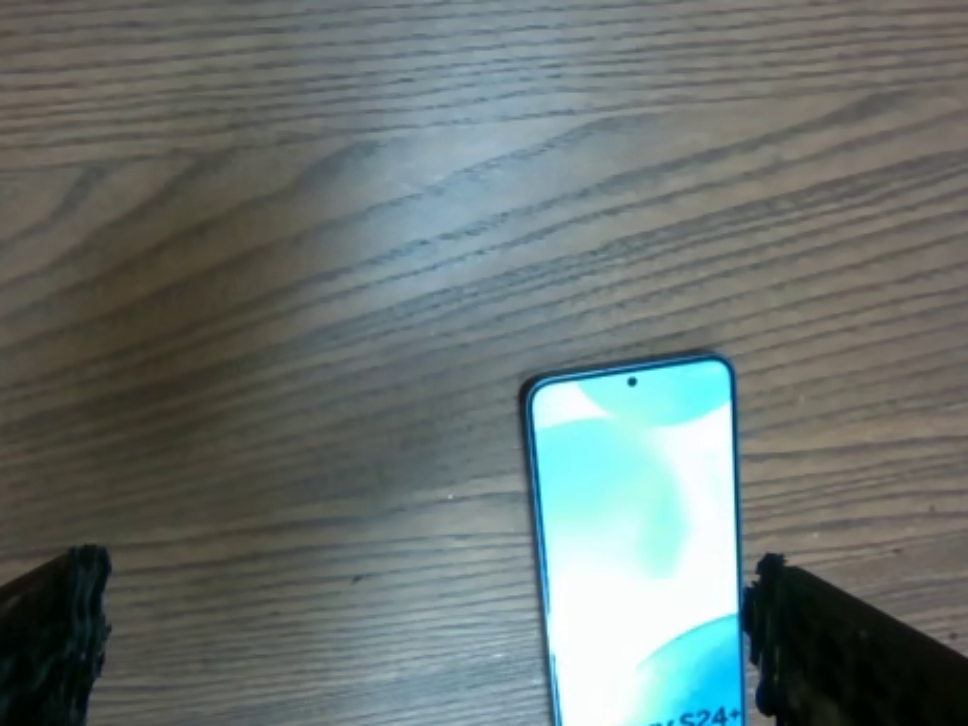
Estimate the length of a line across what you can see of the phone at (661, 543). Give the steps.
True size ~ 7.5 cm
Endpoints: (540, 550), (739, 540)
Size in pixels = sqrt((739 - 540)**2 + (550 - 540)**2) = 199 px
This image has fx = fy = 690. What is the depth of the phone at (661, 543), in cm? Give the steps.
Depth = focal length * true size / size in pixels = 690 * 7.5 / 199 = 26.0 cm
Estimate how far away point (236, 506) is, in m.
0.233
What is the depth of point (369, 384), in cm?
23.2
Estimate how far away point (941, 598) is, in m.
0.279
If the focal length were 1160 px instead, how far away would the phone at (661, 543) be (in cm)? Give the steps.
Depth = focal length * true size / size in pixels = 1160 * 7.5 / 199 = 43.7 cm
